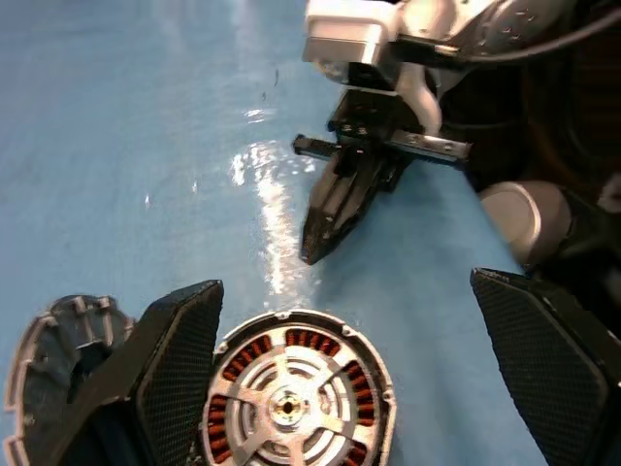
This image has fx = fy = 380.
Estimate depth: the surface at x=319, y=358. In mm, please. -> 181
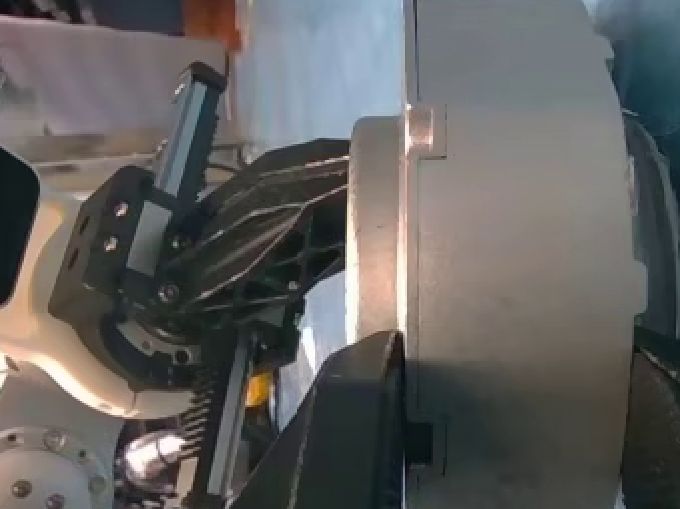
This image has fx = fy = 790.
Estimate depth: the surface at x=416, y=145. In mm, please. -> 90
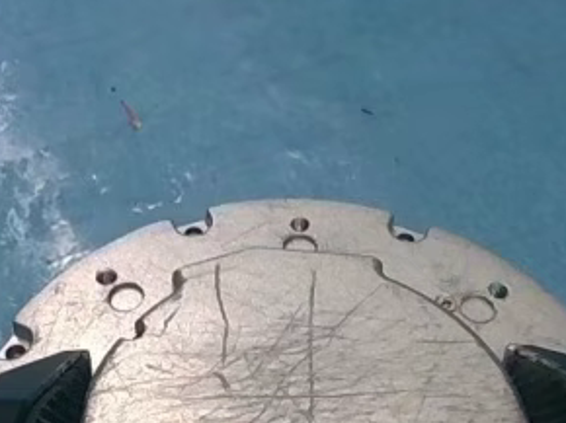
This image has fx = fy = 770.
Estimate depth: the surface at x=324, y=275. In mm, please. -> 112
